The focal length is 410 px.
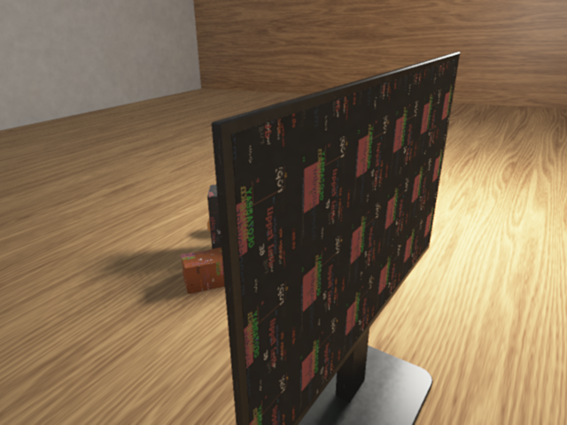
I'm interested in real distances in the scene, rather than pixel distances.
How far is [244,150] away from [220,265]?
2.231 feet

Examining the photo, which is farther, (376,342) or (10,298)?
(10,298)

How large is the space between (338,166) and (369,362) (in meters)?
0.458

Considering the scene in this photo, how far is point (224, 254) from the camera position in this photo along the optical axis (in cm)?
28.6

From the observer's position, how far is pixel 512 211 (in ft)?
4.320

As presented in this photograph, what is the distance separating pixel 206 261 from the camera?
3.001 ft

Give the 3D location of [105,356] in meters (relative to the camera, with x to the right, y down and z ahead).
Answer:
(-0.331, 0.269, 0.741)

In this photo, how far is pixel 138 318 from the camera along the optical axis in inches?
33.10

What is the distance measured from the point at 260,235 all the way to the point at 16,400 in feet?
2.028

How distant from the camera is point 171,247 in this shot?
111.7 cm

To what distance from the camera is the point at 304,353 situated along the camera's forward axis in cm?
42.9

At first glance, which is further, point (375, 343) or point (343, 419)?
point (375, 343)

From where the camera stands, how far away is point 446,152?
188.9cm

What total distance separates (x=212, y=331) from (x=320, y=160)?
554mm

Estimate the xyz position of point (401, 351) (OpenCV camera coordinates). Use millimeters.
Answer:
(212, 253, 764)

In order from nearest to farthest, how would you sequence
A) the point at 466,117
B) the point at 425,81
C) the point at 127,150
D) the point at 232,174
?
the point at 232,174, the point at 425,81, the point at 127,150, the point at 466,117

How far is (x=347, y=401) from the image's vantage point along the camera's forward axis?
0.649 m
